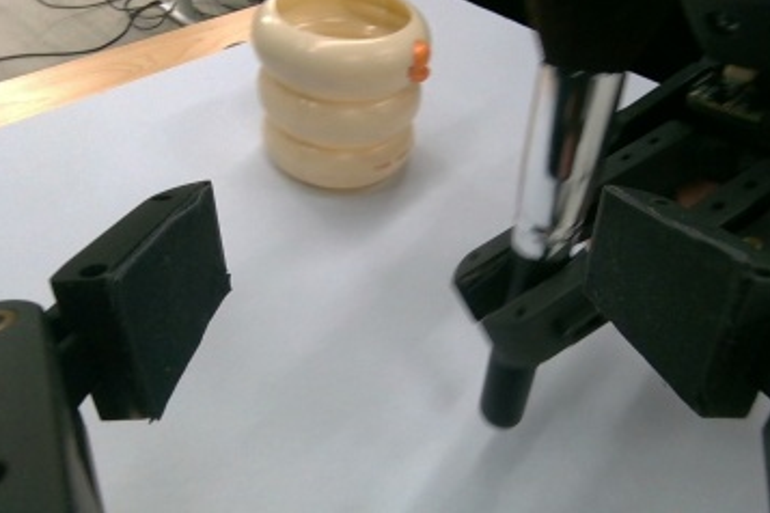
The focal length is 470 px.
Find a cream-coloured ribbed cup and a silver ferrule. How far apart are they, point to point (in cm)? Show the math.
Cream-coloured ribbed cup: at (344, 44), depth ≈ 23.9 cm
Silver ferrule: at (574, 102), depth ≈ 12.2 cm
Gap across the image ≈ 9.7 cm
Depth gap = 23.9 − 12.2 = 11.7 cm
Straight-line distance = √(gap across the image² + depth gap²) = √(9.7² + 11.7²) = 15.2 cm
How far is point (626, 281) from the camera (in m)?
0.089
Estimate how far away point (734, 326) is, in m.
0.068
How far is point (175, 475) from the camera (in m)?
0.191
